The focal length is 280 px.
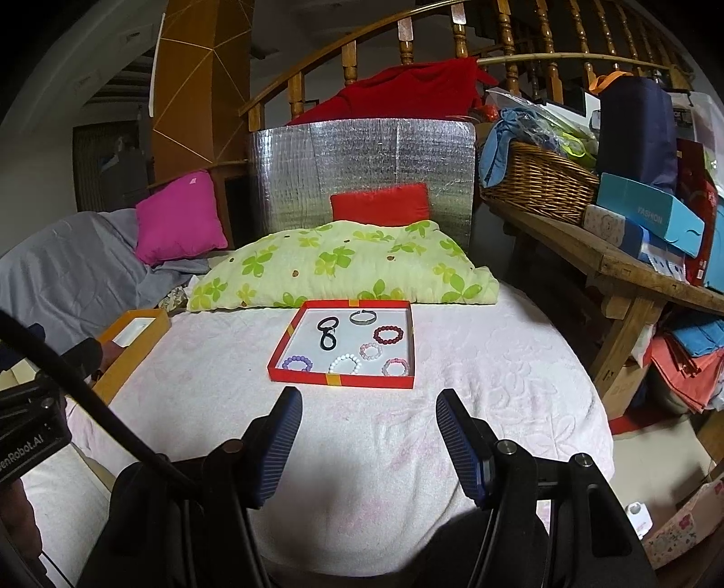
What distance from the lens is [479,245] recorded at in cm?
117.3

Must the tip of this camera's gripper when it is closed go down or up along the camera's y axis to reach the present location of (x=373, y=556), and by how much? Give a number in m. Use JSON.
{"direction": "down", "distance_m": 0.258}

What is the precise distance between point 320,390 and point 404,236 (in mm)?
613

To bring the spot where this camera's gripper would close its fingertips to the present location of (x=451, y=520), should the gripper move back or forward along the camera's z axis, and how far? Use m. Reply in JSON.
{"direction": "forward", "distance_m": 0.149}

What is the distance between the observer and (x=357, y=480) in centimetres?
33.1

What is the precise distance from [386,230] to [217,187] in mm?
733

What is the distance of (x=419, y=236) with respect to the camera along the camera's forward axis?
0.88 m

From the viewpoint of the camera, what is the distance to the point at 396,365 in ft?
1.69

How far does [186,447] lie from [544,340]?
782 millimetres

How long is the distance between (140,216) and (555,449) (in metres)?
1.51

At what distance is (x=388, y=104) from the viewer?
891 millimetres

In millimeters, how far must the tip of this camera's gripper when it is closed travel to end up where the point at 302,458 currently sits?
298

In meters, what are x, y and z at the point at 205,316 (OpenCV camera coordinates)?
(-0.467, -0.006, 0.711)

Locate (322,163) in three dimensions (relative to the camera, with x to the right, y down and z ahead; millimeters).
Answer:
(-193, -679, 1075)

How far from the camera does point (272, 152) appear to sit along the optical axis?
1047mm

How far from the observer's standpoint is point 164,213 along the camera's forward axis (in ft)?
2.67

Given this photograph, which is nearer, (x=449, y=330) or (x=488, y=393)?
(x=488, y=393)

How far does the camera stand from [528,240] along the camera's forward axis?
1.10 metres

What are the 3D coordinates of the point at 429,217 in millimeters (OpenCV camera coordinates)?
(274, -442, 1135)

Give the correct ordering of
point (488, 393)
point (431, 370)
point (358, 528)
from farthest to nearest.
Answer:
point (431, 370) → point (488, 393) → point (358, 528)

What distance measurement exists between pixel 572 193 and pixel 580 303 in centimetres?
38.4

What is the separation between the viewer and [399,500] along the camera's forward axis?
1.004 ft

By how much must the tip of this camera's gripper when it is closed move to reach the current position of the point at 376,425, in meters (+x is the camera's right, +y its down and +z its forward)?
(0.013, 0.128, 0.276)

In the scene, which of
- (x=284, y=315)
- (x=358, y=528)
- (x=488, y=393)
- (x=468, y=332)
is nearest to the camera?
(x=358, y=528)

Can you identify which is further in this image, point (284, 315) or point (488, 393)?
point (284, 315)

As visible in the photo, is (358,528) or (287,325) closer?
(358,528)

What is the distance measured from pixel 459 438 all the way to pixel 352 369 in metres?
0.43
